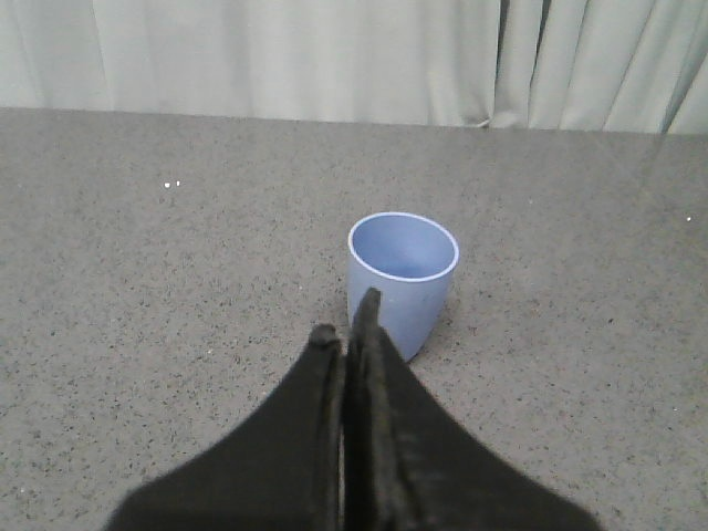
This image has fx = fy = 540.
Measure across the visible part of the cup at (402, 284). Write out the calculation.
Actual size ~ 7.2 cm
Opposite edges: (349, 266), (445, 299)
Size in pixels = sqrt((445 - 349)**2 + (299 - 266)**2) = 102 px
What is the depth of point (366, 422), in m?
0.088
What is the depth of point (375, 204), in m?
0.608
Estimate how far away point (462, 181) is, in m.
0.661
